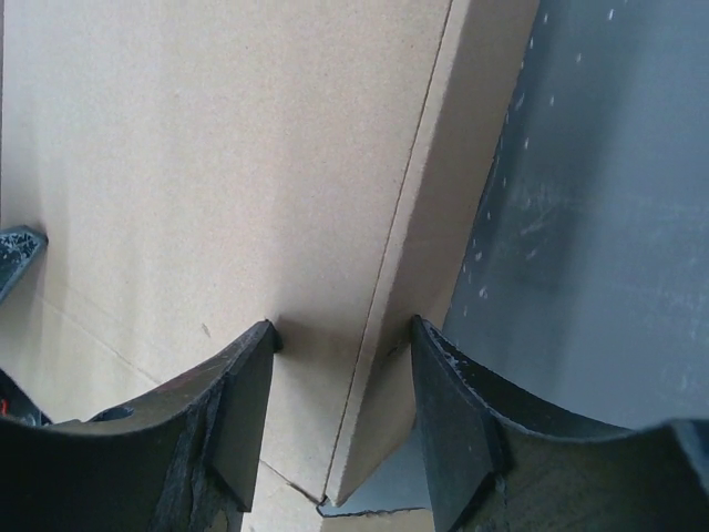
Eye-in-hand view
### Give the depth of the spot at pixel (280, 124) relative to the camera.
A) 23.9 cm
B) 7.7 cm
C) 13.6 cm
C) 13.6 cm

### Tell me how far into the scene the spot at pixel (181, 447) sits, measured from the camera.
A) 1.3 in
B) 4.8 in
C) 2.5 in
C) 2.5 in

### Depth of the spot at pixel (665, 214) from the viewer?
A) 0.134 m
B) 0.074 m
A) 0.134 m

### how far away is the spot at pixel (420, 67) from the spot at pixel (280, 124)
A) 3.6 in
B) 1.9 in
B) 1.9 in

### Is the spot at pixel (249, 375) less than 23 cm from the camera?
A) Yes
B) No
A) Yes

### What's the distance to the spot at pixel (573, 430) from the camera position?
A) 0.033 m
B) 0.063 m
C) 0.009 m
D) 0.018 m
B) 0.063 m

